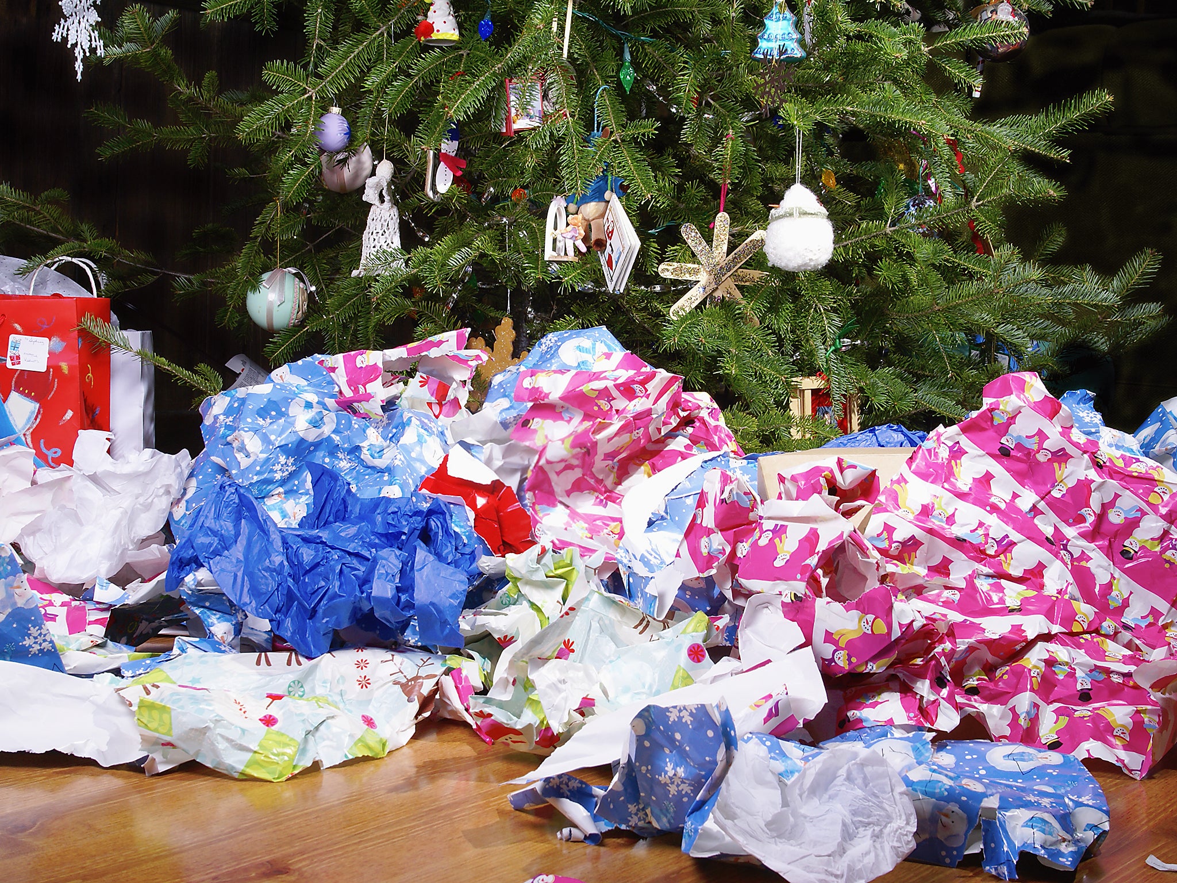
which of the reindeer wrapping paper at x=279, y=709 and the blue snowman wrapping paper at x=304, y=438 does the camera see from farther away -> blue snowman wrapping paper
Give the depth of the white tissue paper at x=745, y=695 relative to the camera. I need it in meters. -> 1.29
